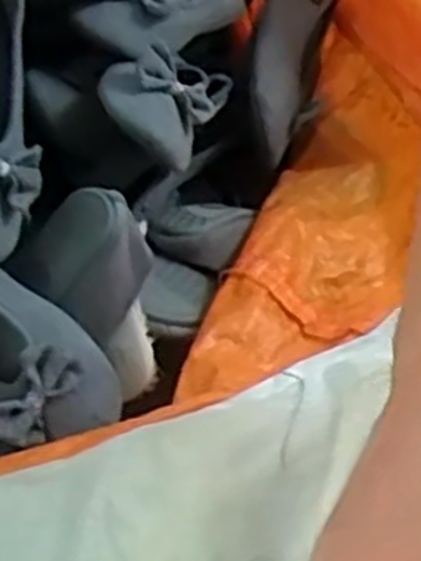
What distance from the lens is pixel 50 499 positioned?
1.176 ft

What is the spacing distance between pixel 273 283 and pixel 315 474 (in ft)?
1.30

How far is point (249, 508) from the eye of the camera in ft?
1.15

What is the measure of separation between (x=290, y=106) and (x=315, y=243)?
0.562 ft

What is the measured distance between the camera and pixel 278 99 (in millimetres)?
884

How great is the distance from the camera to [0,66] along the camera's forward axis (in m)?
0.69

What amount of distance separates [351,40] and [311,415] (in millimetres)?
696

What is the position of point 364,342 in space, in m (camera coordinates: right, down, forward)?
(0.075, 0.030, 0.444)

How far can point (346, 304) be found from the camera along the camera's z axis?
785mm

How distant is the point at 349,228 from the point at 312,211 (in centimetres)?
3.7

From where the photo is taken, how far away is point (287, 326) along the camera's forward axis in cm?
72.4

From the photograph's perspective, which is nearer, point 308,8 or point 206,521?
point 206,521

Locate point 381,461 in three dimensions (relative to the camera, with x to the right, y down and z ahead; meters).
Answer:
(0.053, 0.056, 0.280)

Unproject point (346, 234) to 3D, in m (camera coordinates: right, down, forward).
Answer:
(0.122, -0.041, 0.818)

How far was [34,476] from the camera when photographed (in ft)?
1.24

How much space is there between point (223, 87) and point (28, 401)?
436 millimetres

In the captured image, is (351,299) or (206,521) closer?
(206,521)

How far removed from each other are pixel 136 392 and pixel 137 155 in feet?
0.71

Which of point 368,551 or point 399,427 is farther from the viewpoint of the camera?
point 399,427

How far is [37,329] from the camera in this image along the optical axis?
631 mm

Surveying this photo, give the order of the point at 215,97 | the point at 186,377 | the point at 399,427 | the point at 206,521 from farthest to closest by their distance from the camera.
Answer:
the point at 215,97, the point at 186,377, the point at 206,521, the point at 399,427

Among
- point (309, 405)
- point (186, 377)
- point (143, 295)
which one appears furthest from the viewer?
point (143, 295)

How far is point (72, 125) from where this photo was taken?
81.3cm
